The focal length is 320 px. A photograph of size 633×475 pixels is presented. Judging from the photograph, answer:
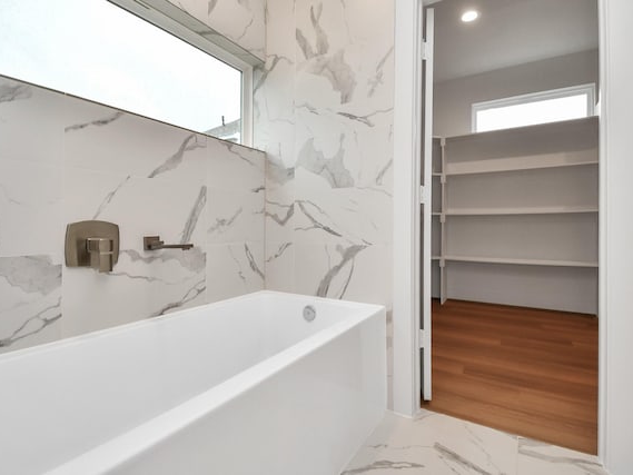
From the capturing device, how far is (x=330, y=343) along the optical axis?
3.69 feet

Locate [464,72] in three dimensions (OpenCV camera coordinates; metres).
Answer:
(1.78, -1.98, 3.74)

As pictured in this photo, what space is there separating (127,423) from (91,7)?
1694 mm

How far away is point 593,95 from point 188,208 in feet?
13.5

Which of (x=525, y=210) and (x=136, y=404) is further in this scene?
(x=525, y=210)

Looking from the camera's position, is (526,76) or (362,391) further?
(526,76)

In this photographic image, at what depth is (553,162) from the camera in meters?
3.25

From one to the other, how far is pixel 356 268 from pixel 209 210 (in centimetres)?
85

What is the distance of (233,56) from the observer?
202 cm

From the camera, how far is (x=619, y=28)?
115cm

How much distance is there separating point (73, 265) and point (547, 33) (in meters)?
4.07

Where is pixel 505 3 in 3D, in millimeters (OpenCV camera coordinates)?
(1537, -1893, 2504)

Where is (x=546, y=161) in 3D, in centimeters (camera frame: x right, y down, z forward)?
(248, -81, 330)

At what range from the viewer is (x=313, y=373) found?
3.38ft

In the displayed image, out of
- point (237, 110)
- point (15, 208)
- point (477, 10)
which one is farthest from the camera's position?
point (477, 10)

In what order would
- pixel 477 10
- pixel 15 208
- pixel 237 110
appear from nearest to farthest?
pixel 15 208, pixel 237 110, pixel 477 10

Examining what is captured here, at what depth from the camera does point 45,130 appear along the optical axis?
3.78 ft

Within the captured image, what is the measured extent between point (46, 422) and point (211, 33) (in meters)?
1.88

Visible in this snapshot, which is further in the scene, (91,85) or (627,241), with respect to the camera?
(91,85)

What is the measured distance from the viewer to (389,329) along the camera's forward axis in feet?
5.34

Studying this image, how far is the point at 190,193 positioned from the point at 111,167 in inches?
14.4

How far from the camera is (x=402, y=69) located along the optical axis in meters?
1.58

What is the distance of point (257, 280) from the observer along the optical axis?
2.03 m
